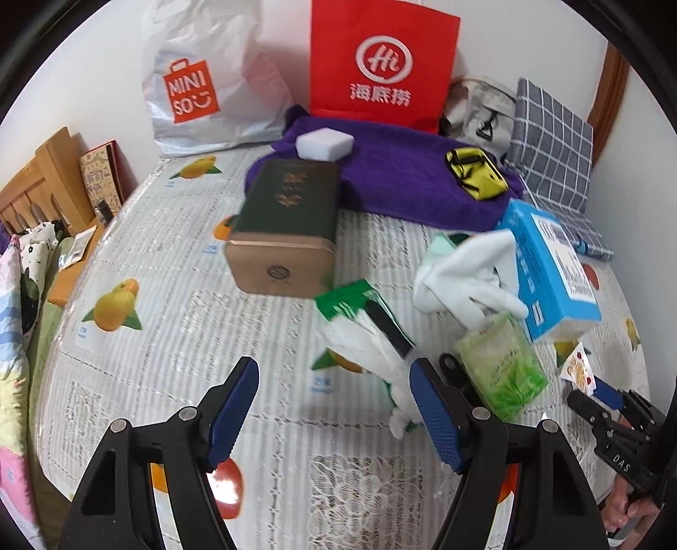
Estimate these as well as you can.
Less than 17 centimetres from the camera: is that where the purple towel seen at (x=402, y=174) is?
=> no
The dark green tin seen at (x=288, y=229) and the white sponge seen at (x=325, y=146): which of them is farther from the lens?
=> That's the white sponge.
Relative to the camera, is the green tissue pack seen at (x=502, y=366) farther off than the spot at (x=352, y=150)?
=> no
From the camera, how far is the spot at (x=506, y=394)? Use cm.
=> I'd estimate 15.2 centimetres.
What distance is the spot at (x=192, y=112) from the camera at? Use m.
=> Its depth is about 0.267 metres.
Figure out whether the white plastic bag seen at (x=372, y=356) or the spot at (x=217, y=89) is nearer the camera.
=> The white plastic bag seen at (x=372, y=356) sits closer.
